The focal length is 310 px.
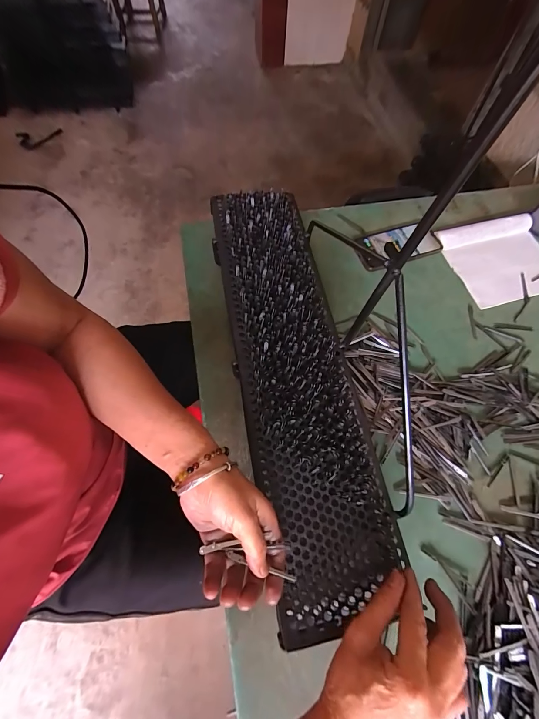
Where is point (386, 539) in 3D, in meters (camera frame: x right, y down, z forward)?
(0.125, 0.192, 0.334)

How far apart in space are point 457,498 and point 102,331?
0.48 metres

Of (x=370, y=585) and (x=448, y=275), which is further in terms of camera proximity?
(x=448, y=275)

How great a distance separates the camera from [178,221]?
145.5 centimetres

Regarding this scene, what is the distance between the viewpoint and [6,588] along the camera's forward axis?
0.22 m

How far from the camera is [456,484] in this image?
16.34 inches

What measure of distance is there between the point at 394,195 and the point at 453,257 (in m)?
0.17

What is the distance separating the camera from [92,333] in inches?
12.60

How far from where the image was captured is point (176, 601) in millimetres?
407

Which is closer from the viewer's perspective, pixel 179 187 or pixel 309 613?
pixel 309 613

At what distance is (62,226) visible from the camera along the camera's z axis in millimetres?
1430

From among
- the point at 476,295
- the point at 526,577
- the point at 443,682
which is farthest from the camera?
the point at 476,295

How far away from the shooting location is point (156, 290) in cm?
128.1

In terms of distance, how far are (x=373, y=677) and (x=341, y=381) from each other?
258mm

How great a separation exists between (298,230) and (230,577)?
46.8 cm

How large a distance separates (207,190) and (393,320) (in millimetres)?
1299

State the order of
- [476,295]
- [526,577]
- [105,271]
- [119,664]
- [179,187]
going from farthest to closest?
[179,187] → [105,271] → [119,664] → [476,295] → [526,577]

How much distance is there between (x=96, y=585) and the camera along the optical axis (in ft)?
1.24

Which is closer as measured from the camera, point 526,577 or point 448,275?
point 526,577

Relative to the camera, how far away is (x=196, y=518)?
0.29 meters

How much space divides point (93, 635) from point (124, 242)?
4.496 ft

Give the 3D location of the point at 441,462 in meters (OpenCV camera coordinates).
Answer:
(0.235, 0.140, 0.423)

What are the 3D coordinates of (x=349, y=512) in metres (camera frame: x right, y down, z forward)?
(0.089, 0.168, 0.343)
